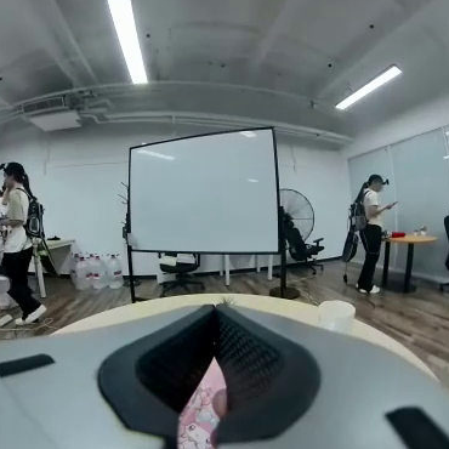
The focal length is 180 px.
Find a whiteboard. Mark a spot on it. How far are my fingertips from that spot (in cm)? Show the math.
Where the fingertips would meet: pixel (205, 302), depth: about 10.7 cm
Whiteboard: pixel (203, 191), depth: about 131.5 cm
Forward = object depth - fingertip depth = 131.5 - 10.7 = 120.8 cm
Right of the fingertips: about -9.1 cm
Down from the fingertips: about -24.1 cm
Total distance = sqrt(forward^2 + right^2 + down^2) = sqrt(120.8^2 + (-9.1)^2 + (-24.1)^2) = 123.5 cm
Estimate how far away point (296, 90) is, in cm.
321.7
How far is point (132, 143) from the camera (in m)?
3.09
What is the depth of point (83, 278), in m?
2.45
